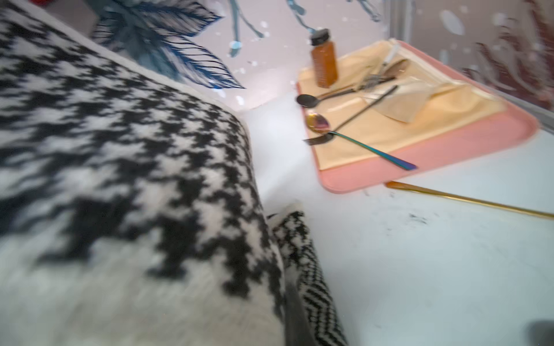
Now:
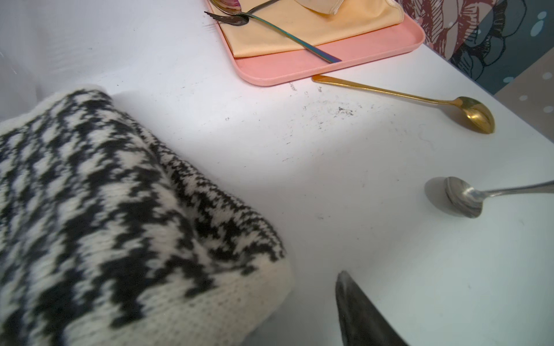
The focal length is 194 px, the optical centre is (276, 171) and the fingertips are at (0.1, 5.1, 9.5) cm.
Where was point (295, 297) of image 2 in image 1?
out of view
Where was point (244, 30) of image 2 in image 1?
[330, 146]
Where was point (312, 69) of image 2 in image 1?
[384, 176]
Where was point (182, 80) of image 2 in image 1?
[283, 190]
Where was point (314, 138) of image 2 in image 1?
[380, 244]
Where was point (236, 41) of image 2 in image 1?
[322, 157]
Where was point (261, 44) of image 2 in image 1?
[340, 159]
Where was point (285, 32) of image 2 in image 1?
[362, 143]
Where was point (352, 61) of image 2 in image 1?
[430, 165]
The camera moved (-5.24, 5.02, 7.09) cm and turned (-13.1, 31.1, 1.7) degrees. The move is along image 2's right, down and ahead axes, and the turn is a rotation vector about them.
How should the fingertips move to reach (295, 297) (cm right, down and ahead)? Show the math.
Same point in image 1: out of view, so can't triangulate
Depth by eye ≈ 13.2 cm
Right of the camera ≈ 1.2 cm
Down from the camera ≈ 8.0 cm
From the fingertips = (right, down, depth) - fingertips = (1.2, 8.0, 13.2) - (0.1, 5.1, 9.5) = (1.1, 2.9, 3.7) cm
Between the fingers? no
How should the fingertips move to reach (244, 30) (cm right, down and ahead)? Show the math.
Same point in image 1: (330, 146)
Lens distortion: small, but non-square pixels can throw off triangulation
Depth by eye ≈ 24.5 cm
Right of the camera ≈ -4.1 cm
Down from the camera ≈ -16.6 cm
From the fingertips = (right, down, depth) - fingertips = (-4.1, -16.6, 24.5) - (0.1, 5.1, 9.5) = (-4.2, -21.7, 15.0) cm
Between the fingers? no
